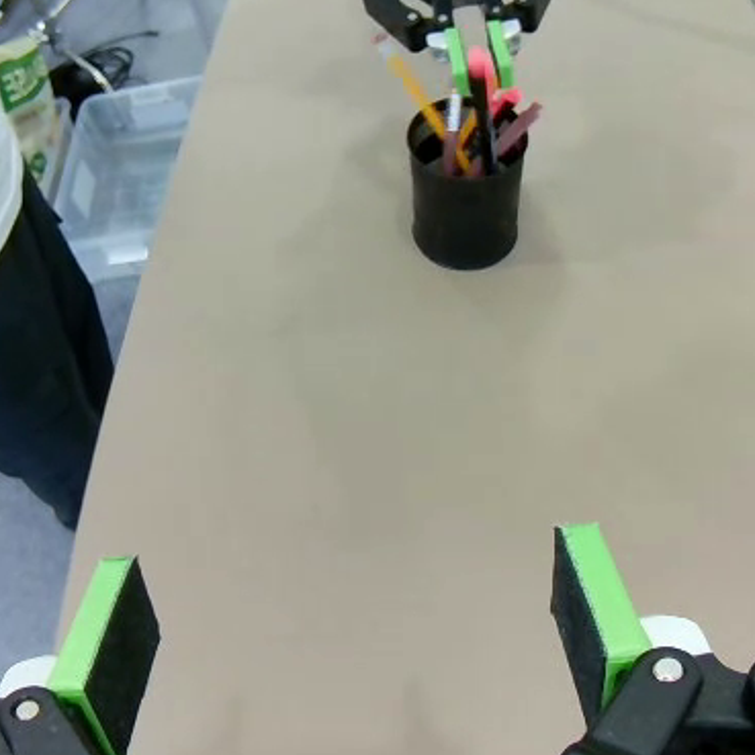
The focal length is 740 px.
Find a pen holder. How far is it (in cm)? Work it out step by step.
Position in the image: (467, 217)
Opposite edges: (413, 189), (519, 201)
Size in the image = √((519 - 413)² + (201 - 189)²) = 107 px
Real size ≈ 7.6 cm
Depth = focal length × real size / size in the image = 740 × 7.6 / 107 = 52.6 cm
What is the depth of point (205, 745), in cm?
40.0
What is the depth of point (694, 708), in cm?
8.9
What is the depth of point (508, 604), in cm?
42.7
